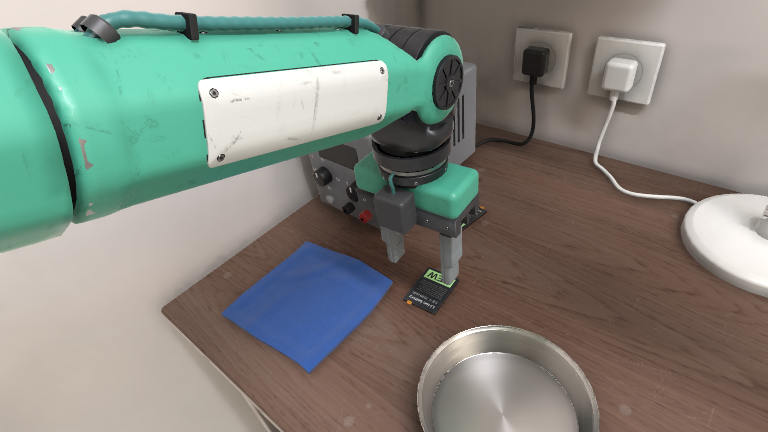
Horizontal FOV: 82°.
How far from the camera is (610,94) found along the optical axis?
622 mm

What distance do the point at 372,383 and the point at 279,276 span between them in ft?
0.652

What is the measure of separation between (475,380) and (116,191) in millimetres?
362

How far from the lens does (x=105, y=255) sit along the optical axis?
513mm

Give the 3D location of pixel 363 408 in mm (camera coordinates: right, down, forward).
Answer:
(-20, 187, 435)

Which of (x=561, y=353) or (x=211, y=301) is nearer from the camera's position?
(x=561, y=353)

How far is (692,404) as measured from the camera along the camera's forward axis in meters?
0.402

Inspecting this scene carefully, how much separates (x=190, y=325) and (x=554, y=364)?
0.412 m

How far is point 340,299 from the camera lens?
539 mm

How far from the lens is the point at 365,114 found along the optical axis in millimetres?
274

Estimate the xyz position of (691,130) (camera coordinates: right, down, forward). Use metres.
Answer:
(0.417, -0.116, 0.606)

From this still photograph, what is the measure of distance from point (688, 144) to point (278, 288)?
0.589 m

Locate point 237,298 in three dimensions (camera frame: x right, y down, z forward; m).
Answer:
(-0.183, 0.103, 0.557)

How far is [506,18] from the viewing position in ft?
2.258

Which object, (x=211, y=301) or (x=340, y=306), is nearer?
(x=340, y=306)

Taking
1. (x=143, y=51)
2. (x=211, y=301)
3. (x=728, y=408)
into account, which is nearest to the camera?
(x=143, y=51)

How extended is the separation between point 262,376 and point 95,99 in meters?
0.382

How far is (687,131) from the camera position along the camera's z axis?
0.610m

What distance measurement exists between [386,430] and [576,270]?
0.953 ft

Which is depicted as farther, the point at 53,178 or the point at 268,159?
the point at 268,159

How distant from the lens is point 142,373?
0.607m

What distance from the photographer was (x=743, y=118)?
56.0 centimetres

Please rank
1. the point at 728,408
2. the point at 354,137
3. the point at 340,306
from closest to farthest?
the point at 354,137
the point at 728,408
the point at 340,306
